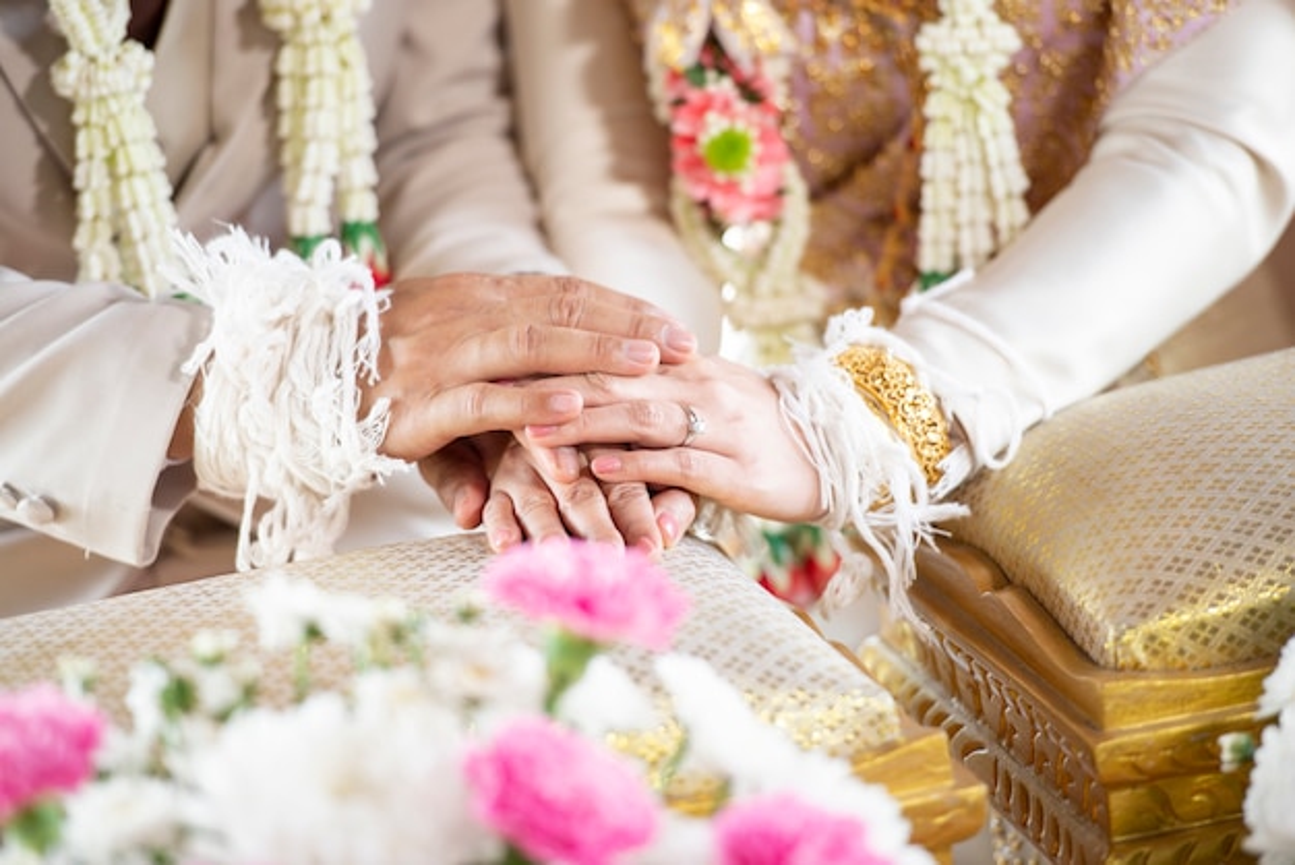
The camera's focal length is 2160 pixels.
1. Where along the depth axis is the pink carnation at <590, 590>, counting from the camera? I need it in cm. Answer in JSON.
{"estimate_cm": 65.9}
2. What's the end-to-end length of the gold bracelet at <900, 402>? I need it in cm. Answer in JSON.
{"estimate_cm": 7.3}
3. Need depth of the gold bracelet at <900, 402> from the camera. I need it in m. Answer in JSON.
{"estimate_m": 1.106}
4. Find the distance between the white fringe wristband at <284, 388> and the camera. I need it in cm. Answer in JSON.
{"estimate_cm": 106.4}
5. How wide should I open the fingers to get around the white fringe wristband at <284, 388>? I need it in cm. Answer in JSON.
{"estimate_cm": 8.7}
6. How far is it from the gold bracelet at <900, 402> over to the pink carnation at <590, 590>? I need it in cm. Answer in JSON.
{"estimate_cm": 47.5}
